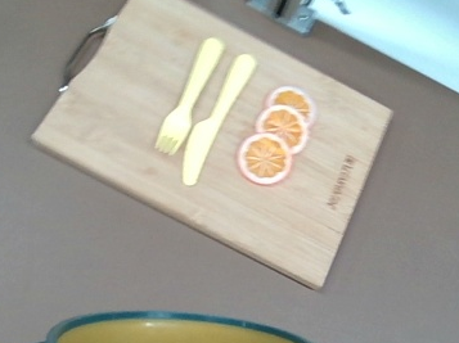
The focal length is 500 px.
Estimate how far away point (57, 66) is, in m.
0.539
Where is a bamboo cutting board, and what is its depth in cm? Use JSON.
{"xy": [288, 225], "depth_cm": 51.5}
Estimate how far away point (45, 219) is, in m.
0.488
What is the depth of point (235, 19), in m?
0.597
